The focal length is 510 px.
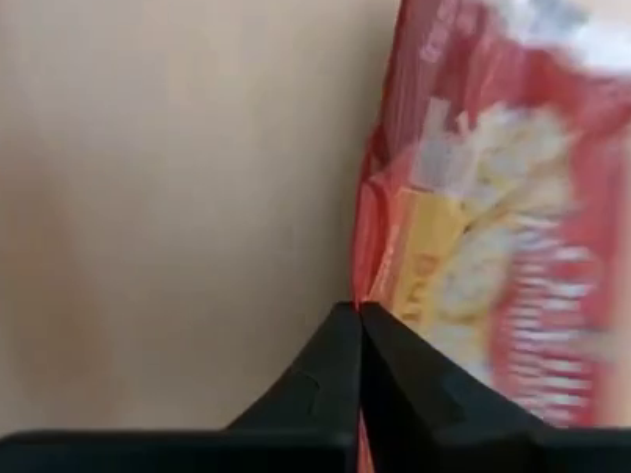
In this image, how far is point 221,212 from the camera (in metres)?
0.106

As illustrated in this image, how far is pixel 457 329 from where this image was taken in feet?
0.408

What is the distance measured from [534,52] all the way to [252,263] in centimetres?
8.6

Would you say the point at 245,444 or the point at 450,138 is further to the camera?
the point at 450,138

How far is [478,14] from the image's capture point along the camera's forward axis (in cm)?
11.5

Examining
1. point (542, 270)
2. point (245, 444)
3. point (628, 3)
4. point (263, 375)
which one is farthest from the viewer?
point (628, 3)

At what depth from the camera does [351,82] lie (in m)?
0.118

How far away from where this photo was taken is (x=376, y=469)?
8.8 cm

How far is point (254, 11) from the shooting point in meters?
0.107

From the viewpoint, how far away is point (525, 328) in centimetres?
13.2

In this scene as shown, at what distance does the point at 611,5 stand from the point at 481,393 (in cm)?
14.7

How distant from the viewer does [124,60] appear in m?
0.097

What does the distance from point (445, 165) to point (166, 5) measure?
0.224ft

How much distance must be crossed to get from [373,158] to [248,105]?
30 millimetres

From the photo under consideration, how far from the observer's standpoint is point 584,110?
5.17 inches

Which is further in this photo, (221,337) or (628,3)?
(628,3)

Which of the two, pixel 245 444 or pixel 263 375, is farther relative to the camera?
pixel 263 375

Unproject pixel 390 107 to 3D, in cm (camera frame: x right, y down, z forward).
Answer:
(1.7, -2.8, 11.1)

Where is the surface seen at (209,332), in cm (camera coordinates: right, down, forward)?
(-2.2, 2.0, 10.6)

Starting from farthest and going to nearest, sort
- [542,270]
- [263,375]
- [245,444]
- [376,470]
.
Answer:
1. [542,270]
2. [263,375]
3. [376,470]
4. [245,444]

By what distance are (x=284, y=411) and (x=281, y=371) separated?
0.172 ft

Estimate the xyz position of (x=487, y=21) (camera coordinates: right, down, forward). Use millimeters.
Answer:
(40, -50, 116)
